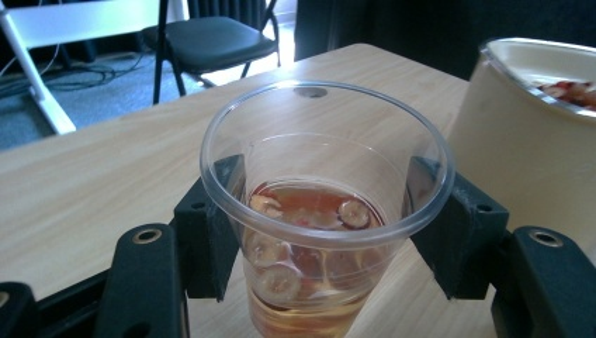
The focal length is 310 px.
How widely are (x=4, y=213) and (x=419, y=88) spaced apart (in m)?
0.509

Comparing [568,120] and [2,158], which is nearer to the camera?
[568,120]

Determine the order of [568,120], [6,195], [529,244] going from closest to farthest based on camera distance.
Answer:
[529,244] < [568,120] < [6,195]

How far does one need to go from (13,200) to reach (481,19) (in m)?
1.402

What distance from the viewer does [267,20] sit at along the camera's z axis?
3.666 feet

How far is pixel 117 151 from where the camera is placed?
0.987 ft

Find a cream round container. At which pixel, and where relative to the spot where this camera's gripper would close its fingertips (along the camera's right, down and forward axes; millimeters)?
(522,157), offset (138, -16, 86)

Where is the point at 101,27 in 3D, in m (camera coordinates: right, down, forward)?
(-0.937, -0.677, 1.445)

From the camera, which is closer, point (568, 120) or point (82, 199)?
point (568, 120)

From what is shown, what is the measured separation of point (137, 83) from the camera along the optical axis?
164.0 centimetres

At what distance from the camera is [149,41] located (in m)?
1.006

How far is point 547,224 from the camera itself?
205mm

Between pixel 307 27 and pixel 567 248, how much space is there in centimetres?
149.2

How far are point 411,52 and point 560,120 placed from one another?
1343 millimetres

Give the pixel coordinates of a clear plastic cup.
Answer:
[309,233]

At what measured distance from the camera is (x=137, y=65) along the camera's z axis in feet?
5.879

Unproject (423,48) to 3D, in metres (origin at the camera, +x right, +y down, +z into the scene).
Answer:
(0.547, -0.525, 1.321)

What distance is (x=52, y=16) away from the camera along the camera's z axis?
1.309m

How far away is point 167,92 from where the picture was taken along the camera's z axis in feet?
4.990
